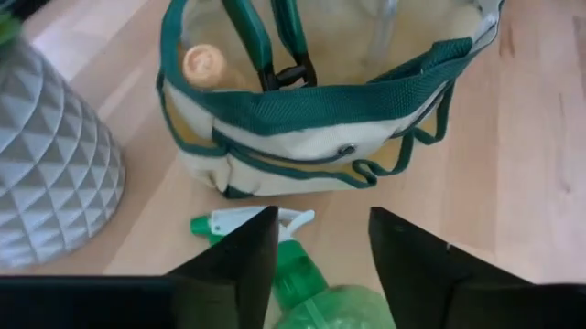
For the spot at column 531, row 194 and the spot at column 219, row 177, whose distance to the camera is larger? Return JSON.
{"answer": "spot at column 531, row 194"}
For the spot at column 82, row 50 and the white patterned pot @ column 46, row 174, whose distance to the camera is larger? Return JSON.
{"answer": "spot at column 82, row 50"}
For the spot at column 542, row 248 and the spot at column 273, row 180, whose distance to the camera is larger? Return JSON.
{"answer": "spot at column 542, row 248"}
Work out how far the spot at column 122, row 264 is from the camera's viewpoint. Answer in m. Return JSON.
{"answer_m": 0.224}
What's the depth to the spot at column 300, row 191 (m)? Return JSON.
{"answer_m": 0.199}
Say how far the white patterned pot @ column 46, row 174 is from the spot at column 542, row 248. Answer in m. Return JSON.
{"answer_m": 0.365}
Q: distance between the spot at column 300, row 191 and the spot at column 531, row 194 (m)? Return JSON.
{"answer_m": 0.226}
